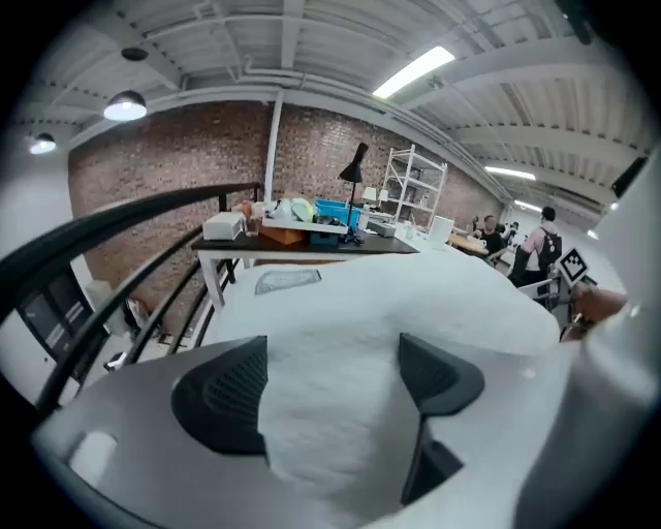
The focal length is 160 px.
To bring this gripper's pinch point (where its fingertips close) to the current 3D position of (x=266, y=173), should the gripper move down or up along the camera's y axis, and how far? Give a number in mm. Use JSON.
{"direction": "up", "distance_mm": 1442}

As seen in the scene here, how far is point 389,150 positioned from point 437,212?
209.3 cm

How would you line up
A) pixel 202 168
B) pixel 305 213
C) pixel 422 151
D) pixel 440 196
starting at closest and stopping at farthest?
pixel 305 213 < pixel 202 168 < pixel 422 151 < pixel 440 196

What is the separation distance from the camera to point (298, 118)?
2012mm

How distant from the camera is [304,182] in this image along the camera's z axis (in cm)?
252.6

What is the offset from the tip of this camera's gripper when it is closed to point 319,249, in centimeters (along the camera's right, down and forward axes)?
(-7.8, -10.3, 60.5)

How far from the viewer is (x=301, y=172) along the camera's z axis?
7.997 feet

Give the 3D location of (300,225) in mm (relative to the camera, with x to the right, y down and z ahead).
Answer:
(-146, -145, 640)

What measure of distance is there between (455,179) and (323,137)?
3584 millimetres

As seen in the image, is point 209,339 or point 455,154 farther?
point 455,154

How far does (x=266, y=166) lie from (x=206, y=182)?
1117mm

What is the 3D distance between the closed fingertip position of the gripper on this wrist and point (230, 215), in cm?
87.9

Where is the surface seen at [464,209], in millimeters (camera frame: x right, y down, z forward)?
(3919, -1549, 3819)

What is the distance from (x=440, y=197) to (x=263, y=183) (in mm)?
4071

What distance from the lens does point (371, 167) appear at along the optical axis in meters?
2.701

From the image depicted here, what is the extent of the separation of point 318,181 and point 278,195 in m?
0.749

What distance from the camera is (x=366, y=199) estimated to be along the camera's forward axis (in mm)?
2952

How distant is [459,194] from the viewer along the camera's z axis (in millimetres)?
3541

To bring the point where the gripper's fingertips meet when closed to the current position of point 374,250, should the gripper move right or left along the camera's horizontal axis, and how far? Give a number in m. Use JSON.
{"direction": "right", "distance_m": 0.198}

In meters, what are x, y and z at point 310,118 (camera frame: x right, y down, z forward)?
(-0.409, -2.369, 2.056)

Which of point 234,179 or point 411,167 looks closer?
point 234,179

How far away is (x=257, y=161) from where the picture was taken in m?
2.172

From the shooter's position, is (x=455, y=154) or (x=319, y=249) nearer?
(x=319, y=249)

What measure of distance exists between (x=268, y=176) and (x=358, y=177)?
205.5 cm

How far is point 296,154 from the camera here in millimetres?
2284

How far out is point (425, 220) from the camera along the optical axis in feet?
11.751

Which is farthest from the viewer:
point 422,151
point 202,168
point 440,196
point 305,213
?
point 440,196
